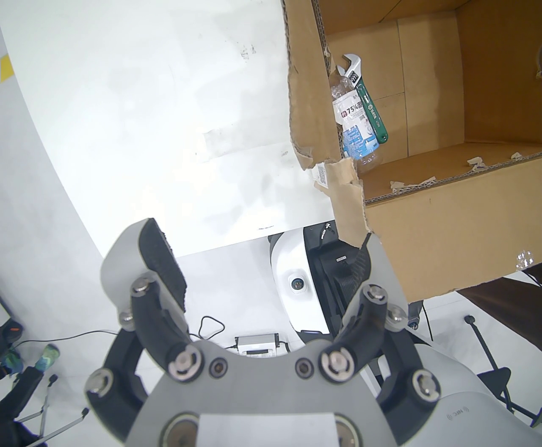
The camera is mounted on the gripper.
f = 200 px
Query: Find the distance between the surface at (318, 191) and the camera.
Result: 0.392 metres
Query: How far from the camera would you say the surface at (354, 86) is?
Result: 0.296 metres
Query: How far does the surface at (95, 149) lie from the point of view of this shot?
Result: 0.353 metres
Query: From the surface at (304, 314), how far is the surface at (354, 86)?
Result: 0.789 metres
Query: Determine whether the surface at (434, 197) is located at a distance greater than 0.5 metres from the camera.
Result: No
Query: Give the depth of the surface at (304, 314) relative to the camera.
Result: 0.830 metres
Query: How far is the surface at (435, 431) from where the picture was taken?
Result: 0.284 metres
